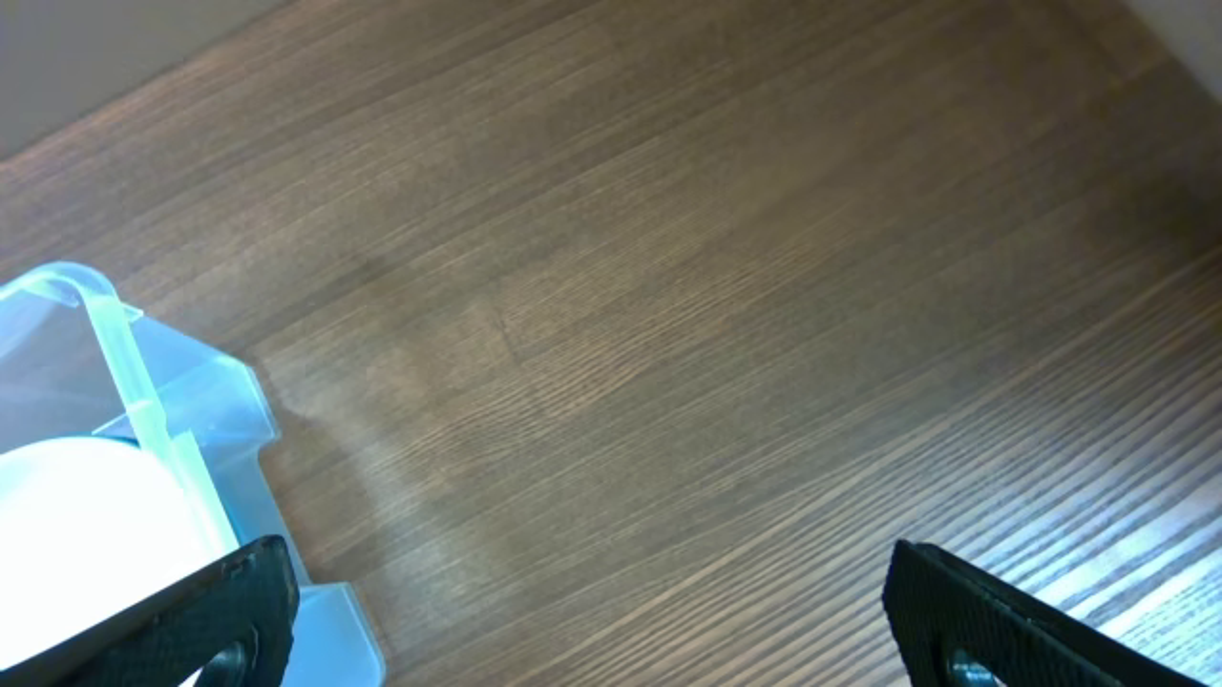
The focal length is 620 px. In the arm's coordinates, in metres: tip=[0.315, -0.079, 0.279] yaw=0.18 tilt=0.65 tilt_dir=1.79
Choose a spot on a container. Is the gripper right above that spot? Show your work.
Container: pixel (128, 365)
Going straight down, the gripper lands at: (624, 503)
Offset right in the picture ≈ -0.224 m
Offset up in the picture ≈ 0.063 m
Picture right, in the arm's axes = (cos(yaw), sin(yaw)) = (cos(0.18), sin(0.18)) = (0.984, 0.179)
Picture up, in the arm's axes = (-sin(yaw), cos(yaw)) = (-0.179, 0.984)
Move = offset right × picture right + offset up × picture up = -0.224 × (0.984, 0.179) + 0.063 × (-0.179, 0.984) = (-0.232, 0.022) m
Goal = tip + move = (0.315, -0.079) + (-0.232, 0.022) = (0.083, -0.057) m
Distance to move = √((-0.232)² + 0.022²) = 0.233 m
Lined up (within 0.02 m)? 0.233 ≥ 0.02, so no
